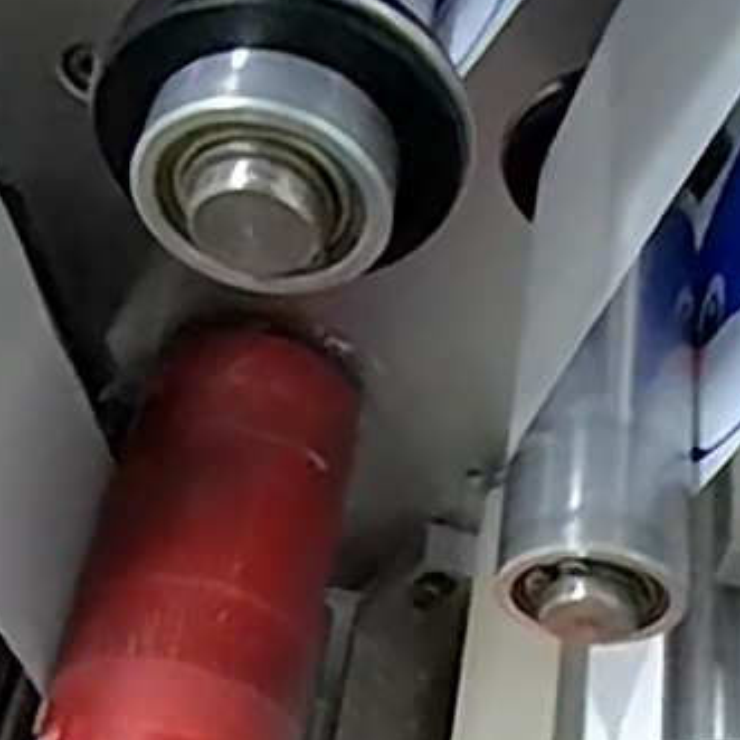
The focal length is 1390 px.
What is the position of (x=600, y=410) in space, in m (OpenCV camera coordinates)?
(0.036, 0.006, 0.219)

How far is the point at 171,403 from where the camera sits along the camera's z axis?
1.172 ft

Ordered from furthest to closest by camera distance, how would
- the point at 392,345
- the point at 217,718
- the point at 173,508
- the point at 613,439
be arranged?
the point at 392,345
the point at 173,508
the point at 217,718
the point at 613,439

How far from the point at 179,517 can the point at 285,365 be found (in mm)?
53

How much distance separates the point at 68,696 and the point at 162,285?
116 millimetres

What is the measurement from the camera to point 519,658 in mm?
354

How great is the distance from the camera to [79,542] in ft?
1.08

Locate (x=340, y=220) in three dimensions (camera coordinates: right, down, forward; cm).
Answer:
(-0.3, -1.7, 15.8)

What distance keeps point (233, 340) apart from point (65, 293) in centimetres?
4.6

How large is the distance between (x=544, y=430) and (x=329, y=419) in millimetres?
150

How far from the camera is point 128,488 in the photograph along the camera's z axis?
13.59 inches

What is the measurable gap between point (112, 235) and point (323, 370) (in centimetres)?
6.5

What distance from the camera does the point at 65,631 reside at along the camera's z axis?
323mm

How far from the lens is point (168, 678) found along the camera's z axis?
0.994 feet

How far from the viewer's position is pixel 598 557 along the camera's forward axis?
0.666 ft

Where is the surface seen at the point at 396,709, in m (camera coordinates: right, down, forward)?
(0.009, 0.112, 0.451)

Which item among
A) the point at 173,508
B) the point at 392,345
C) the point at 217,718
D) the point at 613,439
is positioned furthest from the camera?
the point at 392,345

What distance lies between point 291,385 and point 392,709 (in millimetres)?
144

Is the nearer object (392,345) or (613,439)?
(613,439)

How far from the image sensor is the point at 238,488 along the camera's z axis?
331 millimetres

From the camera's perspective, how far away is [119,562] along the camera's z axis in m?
0.33
